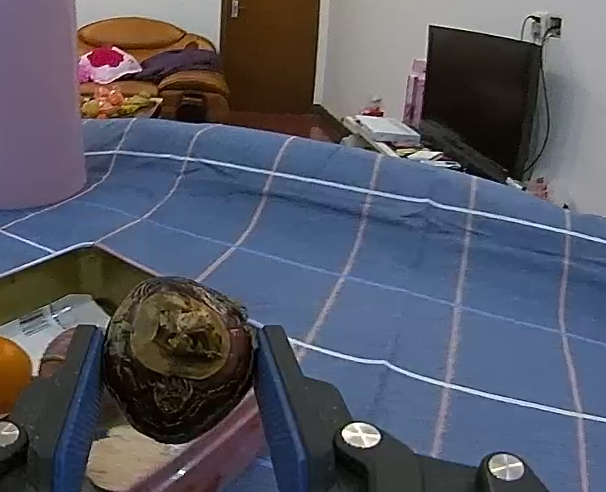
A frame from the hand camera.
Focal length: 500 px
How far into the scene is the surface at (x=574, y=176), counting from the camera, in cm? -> Roughly 142.3 cm
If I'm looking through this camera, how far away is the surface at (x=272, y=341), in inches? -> Roughly 4.4 in
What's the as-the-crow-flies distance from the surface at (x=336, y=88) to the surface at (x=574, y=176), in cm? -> Roughly 286.7 cm
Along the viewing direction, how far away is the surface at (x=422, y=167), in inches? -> Roughly 16.9 in
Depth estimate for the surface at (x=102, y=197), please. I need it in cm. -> Roughly 44.5 cm
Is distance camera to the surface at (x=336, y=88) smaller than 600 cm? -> Yes
